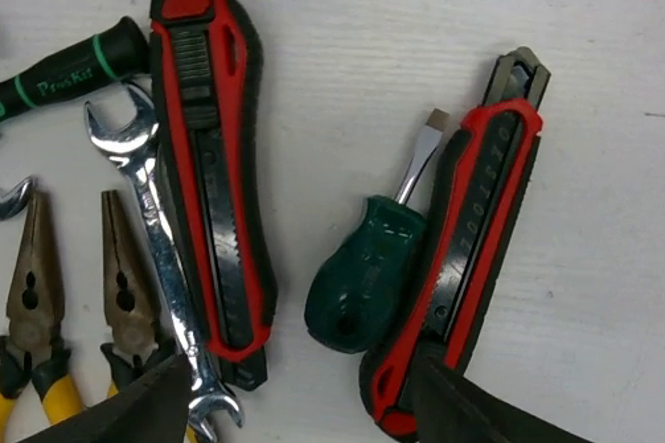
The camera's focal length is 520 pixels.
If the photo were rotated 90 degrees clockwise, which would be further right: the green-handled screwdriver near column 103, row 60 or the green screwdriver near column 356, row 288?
The green-handled screwdriver.
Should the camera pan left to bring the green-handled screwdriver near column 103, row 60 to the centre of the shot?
Yes.
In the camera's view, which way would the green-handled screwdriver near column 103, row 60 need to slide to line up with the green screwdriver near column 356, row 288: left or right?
Right.
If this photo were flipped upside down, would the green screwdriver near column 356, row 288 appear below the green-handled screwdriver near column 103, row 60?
No.
